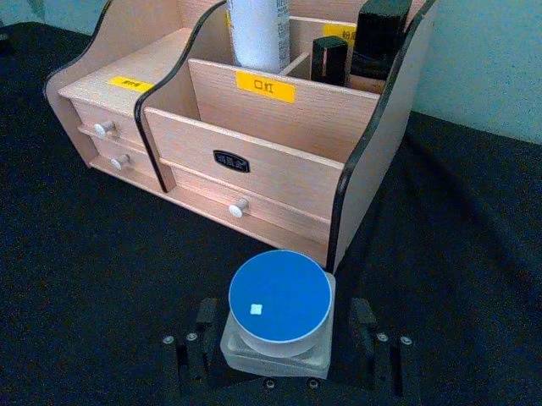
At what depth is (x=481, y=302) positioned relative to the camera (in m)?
0.219

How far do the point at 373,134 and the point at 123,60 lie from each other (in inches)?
10.62

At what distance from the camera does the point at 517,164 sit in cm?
30.1

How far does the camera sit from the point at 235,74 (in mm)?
254

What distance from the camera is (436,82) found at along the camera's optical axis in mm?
359

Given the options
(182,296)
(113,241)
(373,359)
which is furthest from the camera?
(113,241)

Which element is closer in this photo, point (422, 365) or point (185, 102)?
point (422, 365)

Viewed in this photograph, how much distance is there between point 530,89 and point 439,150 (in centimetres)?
10.1

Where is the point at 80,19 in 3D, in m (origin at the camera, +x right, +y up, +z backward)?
(-0.369, 0.361, -0.646)

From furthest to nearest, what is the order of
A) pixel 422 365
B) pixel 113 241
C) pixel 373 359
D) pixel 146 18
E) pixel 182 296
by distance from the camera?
pixel 146 18
pixel 113 241
pixel 182 296
pixel 422 365
pixel 373 359

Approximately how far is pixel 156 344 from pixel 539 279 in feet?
0.853

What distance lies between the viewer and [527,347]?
0.198m

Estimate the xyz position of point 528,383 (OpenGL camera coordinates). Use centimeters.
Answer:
(14.6, -10.2, -18.6)

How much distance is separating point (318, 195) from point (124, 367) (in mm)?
165

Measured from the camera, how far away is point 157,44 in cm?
36.1

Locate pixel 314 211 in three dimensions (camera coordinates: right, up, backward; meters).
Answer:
(0.031, -0.005, -0.225)

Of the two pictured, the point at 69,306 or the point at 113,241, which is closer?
the point at 69,306

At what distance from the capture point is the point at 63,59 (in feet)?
1.884

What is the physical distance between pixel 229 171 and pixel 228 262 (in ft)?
0.233

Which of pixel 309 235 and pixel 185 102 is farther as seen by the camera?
pixel 185 102

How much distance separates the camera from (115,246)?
0.276m

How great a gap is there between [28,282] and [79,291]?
4.6cm

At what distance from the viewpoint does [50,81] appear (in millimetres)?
288
